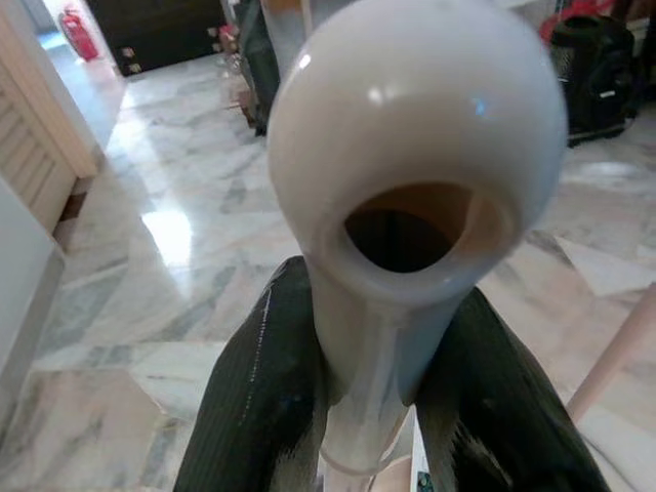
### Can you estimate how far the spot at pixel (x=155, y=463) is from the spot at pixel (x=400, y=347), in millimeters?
Approximately 999 mm

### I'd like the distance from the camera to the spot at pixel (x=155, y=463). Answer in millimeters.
Approximately 872 mm

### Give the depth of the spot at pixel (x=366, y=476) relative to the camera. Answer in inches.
Approximately 4.5 in

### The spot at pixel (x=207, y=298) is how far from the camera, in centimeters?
Approximately 119.8 cm

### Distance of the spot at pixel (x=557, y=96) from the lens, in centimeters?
Approximately 6.1 cm

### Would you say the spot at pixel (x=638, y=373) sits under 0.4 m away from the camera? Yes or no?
No

